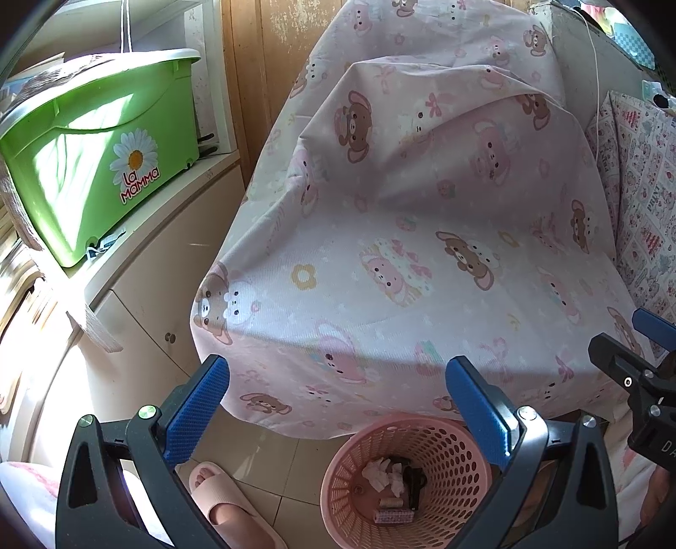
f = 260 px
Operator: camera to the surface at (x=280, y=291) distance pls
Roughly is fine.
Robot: I'd estimate 0.24 meters.
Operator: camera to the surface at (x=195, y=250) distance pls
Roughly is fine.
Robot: I'd estimate 0.46 meters.
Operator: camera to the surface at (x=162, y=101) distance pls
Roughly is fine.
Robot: I'd estimate 0.31 meters.
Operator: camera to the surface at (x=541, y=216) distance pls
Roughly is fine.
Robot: I'd estimate 0.28 meters.
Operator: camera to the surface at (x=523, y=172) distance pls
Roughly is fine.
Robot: I'd estimate 0.25 meters.
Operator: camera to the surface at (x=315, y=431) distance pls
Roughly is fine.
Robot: I'd estimate 0.41 meters.
